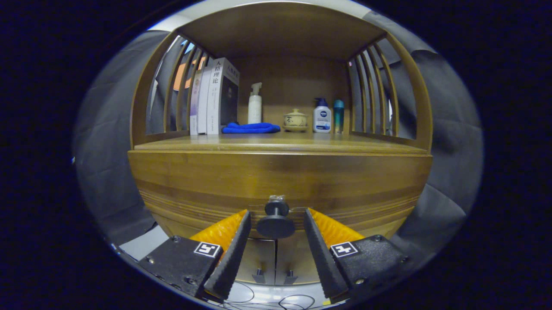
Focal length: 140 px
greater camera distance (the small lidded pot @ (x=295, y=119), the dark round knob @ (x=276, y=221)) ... small lidded pot
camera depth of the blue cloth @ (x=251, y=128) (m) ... 0.339
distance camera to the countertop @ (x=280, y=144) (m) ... 0.144
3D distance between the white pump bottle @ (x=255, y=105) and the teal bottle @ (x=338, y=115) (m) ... 0.292
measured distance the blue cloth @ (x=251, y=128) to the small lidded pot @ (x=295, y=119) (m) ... 0.141
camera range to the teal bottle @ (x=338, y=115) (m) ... 0.444
